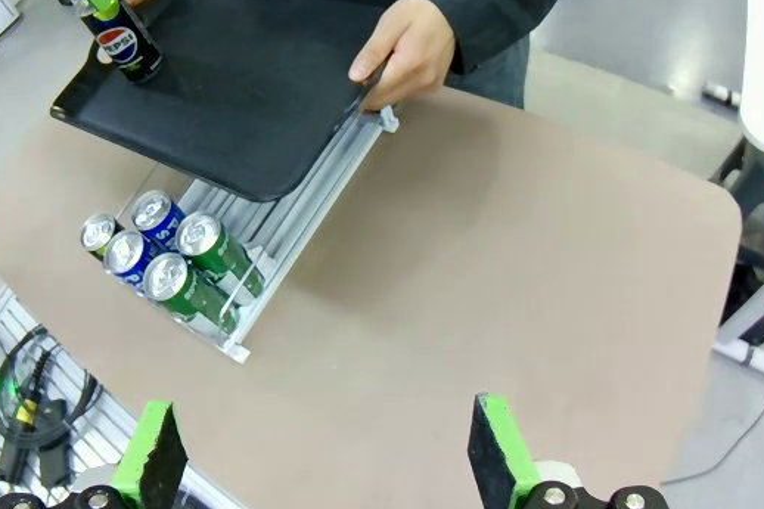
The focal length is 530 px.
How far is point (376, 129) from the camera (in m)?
0.716
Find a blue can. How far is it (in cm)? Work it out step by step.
Pixel: (157, 216)
Opposite edges: (146, 235), (176, 205)
Size in the image = sqrt((176 - 146)**2 + (235 - 205)**2) = 42 px
Physical size ~ 4.7 cm
Depth = focal length * physical size / size in the image = 530 * 4.7 / 42 = 59.3 cm
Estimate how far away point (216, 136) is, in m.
0.497
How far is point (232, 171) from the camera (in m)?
0.463
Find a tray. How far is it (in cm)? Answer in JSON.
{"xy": [249, 95], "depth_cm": 51.2}
